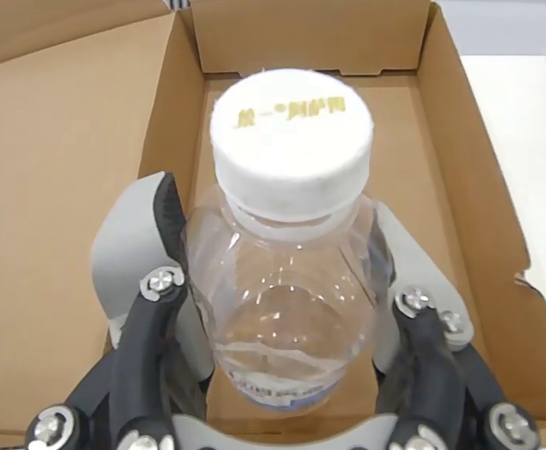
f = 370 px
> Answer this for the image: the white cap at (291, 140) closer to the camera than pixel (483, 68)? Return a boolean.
True
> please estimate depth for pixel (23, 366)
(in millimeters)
I'd say 184 mm.
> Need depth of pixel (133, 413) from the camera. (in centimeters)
Around 7.0 cm.
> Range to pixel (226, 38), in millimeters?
Its depth is about 315 mm.
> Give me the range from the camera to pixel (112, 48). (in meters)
About 0.305 m from the camera.
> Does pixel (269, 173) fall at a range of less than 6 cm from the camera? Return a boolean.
False
